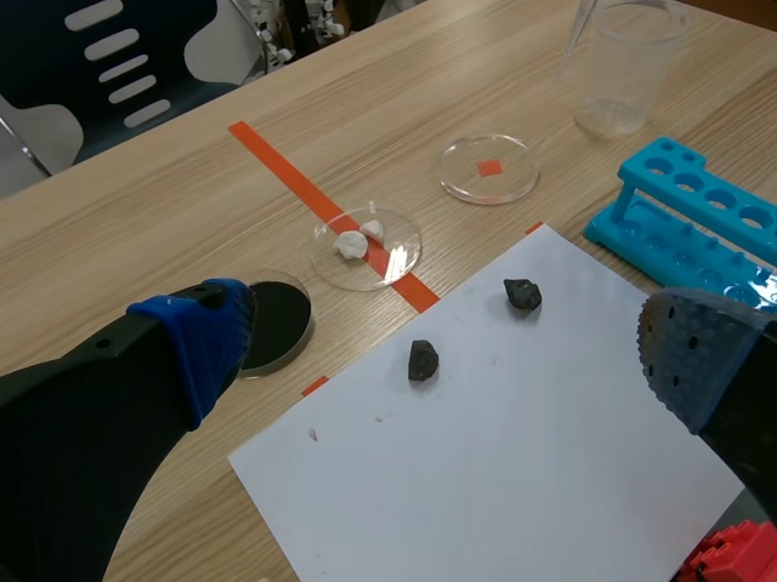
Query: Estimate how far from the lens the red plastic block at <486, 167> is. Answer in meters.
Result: 0.444 metres, roughly.
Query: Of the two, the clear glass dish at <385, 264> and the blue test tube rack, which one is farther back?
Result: The clear glass dish is deeper.
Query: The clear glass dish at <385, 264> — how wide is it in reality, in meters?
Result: roughly 0.091 metres
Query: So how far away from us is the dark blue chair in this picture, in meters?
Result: Estimated at 0.841 metres.
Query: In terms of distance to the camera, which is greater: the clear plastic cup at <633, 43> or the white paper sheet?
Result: The clear plastic cup sits farther back.
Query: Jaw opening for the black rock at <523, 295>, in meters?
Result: 0.023 metres wide.
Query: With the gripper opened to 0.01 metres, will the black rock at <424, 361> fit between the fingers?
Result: no
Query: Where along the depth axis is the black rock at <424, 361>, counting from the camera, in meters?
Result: 0.318 metres or so.
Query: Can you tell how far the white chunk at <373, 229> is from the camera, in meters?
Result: The depth is 0.394 metres.
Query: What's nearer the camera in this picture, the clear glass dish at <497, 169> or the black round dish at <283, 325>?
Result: Closer: the black round dish
